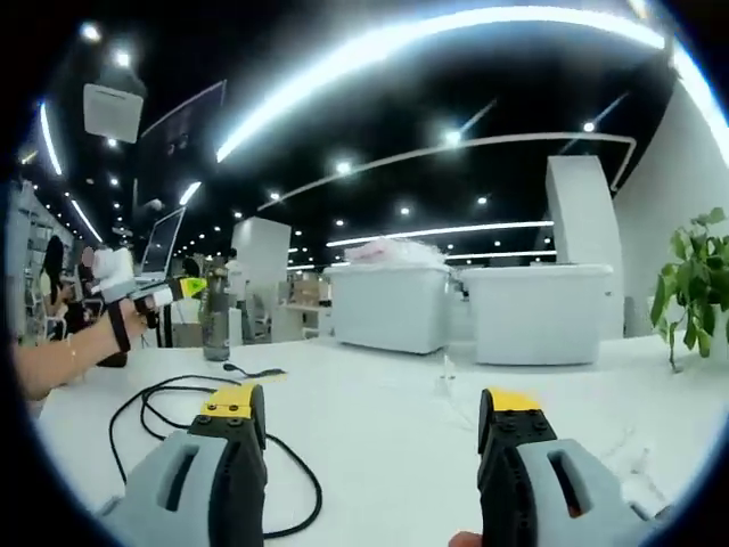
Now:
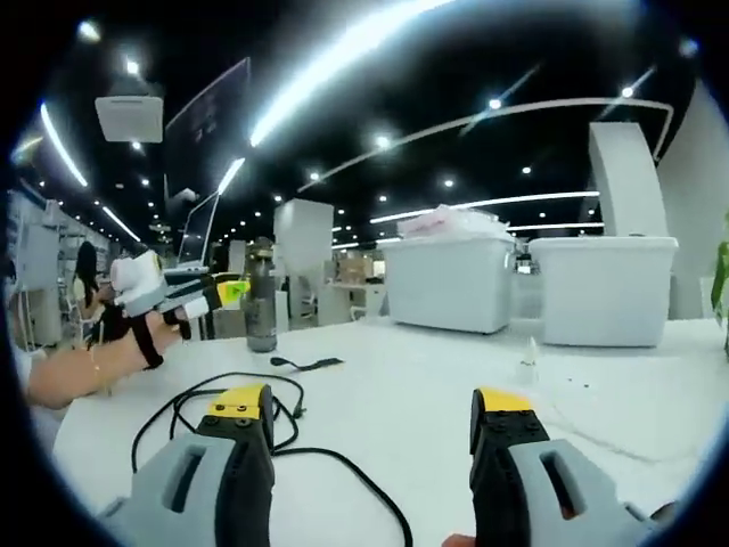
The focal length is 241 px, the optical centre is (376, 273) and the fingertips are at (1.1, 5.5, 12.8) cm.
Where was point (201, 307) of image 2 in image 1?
[167, 297]
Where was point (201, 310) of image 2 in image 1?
[166, 300]
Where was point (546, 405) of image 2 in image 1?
[457, 413]
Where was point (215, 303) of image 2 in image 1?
[179, 295]
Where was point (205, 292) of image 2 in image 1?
[170, 285]
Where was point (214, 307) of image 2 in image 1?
[178, 298]
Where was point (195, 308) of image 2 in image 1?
[162, 297]
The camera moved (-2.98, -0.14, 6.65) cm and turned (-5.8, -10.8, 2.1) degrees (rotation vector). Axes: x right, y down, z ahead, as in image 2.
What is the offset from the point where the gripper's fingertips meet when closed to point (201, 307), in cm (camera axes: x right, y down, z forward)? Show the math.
Match in image 1: (167, 297)
Lens distortion: too large to triangulate
Estimated depth ≈ 24.1 cm
Right of the camera ≈ -22.0 cm
Down from the camera ≈ 4.2 cm
Offset = (right, down, depth) − fingertips = (-22.0, 4.2, 24.1) − (1.1, 5.5, 12.8) = (-23.1, -1.3, 11.3) cm
Is that point where the fingertips would close? no
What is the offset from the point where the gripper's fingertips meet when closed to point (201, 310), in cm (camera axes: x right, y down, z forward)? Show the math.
Match in image 1: (166, 300)
Lens distortion: too large to triangulate
Estimated depth ≈ 24.1 cm
Right of the camera ≈ -22.1 cm
Down from the camera ≈ 4.6 cm
Offset = (right, down, depth) − fingertips = (-22.1, 4.6, 24.1) − (1.1, 5.5, 12.8) = (-23.2, -0.9, 11.3) cm
Is that point where the fingertips would close? no
